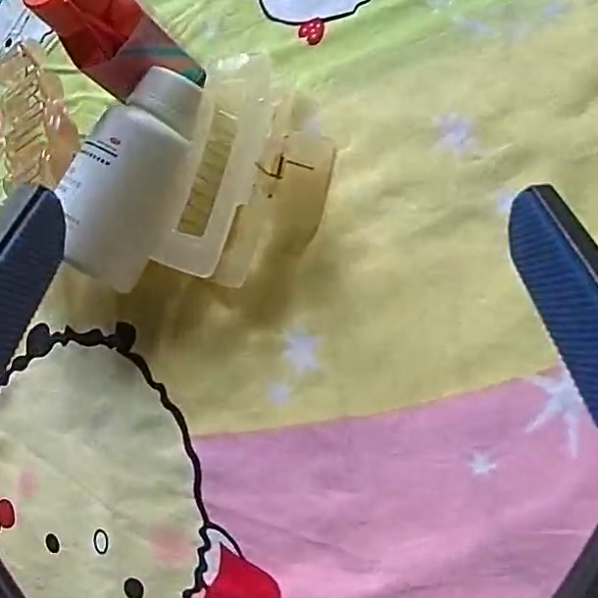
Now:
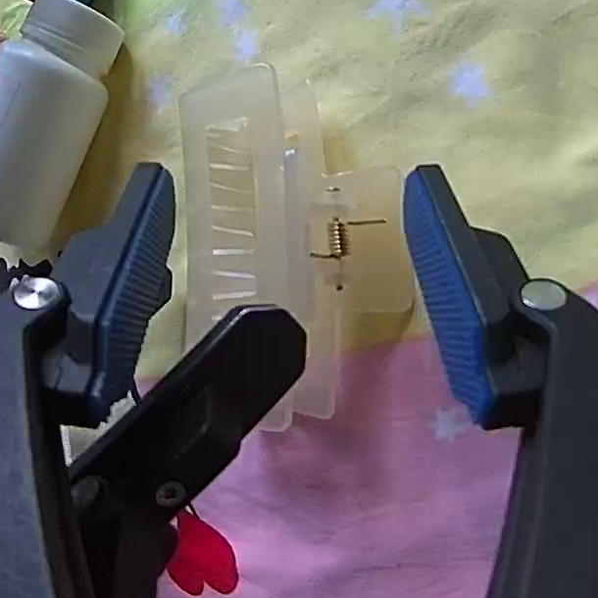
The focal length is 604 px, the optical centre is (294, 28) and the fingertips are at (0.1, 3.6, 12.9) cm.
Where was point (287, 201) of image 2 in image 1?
[354, 293]
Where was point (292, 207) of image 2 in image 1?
[357, 298]
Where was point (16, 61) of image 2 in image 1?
[138, 129]
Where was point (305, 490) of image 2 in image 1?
[353, 527]
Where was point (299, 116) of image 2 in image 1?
[367, 223]
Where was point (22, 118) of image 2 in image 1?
[143, 178]
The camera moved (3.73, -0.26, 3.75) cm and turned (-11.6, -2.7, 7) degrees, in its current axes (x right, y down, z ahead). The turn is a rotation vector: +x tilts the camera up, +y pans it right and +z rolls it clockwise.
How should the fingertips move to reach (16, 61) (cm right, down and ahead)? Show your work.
In image 1: (138, 129)
Lens distortion: too large to triangulate
Estimated depth ≈ 17.9 cm
Right of the camera ≈ -8.9 cm
Down from the camera ≈ 1.1 cm
From the fingertips = (right, down, depth) - fingertips = (-8.9, 1.1, 17.9) - (0.1, 3.6, 12.9) = (-9.0, -2.5, 5.0) cm
Between the fingers? no
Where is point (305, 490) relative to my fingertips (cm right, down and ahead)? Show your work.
In image 1: (353, 527)
Lens distortion: too large to triangulate
Estimated depth ≈ 11.8 cm
Right of the camera ≈ 0.3 cm
Down from the camera ≈ 11.6 cm
From the fingertips = (right, down, depth) - fingertips = (0.3, 11.6, 11.8) - (0.1, 3.6, 12.9) = (0.2, 8.0, -1.1) cm
Between the fingers? no
